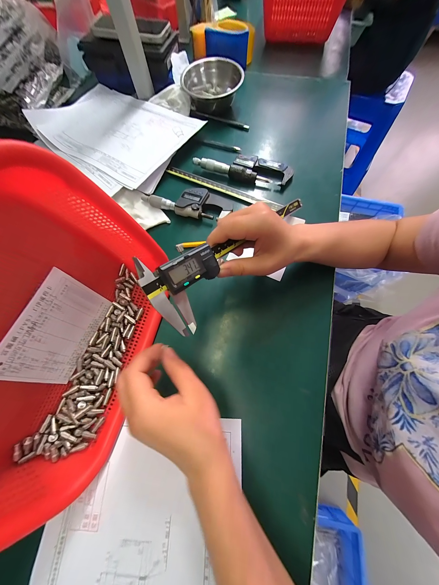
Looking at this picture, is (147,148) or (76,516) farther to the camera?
(147,148)

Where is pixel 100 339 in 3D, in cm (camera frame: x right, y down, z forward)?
(-15.9, 6.3, 26.1)

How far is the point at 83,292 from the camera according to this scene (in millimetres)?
237

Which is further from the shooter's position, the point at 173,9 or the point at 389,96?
the point at 389,96

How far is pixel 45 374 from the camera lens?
8.24 inches

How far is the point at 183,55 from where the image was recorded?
1.390 feet

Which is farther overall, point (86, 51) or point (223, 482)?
point (86, 51)

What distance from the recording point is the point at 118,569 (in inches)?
7.74

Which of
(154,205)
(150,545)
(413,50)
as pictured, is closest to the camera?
(150,545)

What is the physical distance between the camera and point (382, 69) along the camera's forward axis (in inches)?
29.57

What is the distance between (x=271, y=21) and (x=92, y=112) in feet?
1.54

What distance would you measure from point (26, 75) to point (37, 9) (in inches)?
8.13

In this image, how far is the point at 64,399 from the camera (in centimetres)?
23.2

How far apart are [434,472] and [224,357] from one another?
0.20 meters

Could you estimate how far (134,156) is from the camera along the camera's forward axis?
37.2 centimetres

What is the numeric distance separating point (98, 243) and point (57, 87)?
47.1cm

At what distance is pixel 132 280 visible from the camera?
11.46 inches

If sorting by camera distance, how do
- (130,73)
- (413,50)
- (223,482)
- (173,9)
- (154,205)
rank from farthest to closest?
(413,50) > (173,9) > (130,73) > (154,205) > (223,482)

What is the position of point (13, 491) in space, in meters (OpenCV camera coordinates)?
(-0.189, 0.182, 0.178)

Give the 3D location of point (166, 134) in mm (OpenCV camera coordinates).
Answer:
(-105, -313, 384)

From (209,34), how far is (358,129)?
121.4 cm

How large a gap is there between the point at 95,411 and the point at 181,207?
0.31 meters

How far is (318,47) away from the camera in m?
0.52
